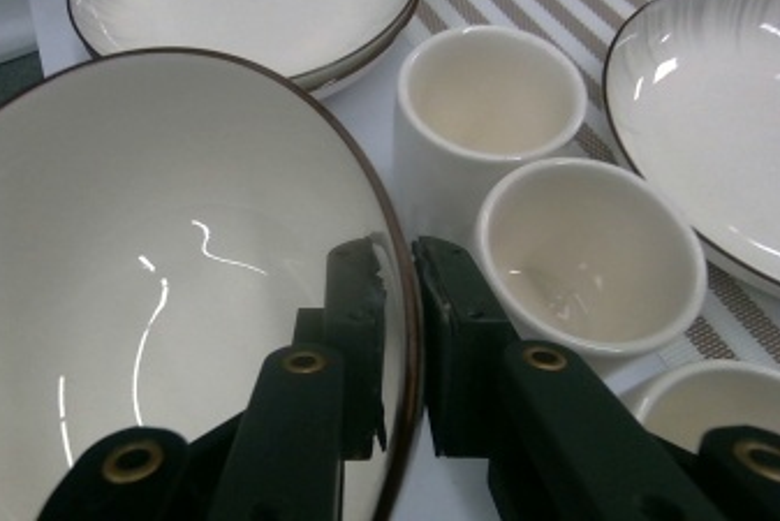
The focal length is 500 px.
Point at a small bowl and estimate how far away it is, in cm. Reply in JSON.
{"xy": [591, 260], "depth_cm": 17.6}
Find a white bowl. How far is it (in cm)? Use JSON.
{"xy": [308, 19], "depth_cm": 28.4}
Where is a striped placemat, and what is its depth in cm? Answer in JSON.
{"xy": [570, 3], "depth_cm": 29.2}
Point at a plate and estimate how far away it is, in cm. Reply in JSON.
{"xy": [720, 82], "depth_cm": 25.0}
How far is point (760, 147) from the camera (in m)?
0.24
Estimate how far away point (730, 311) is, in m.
0.20
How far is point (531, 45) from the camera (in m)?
0.18
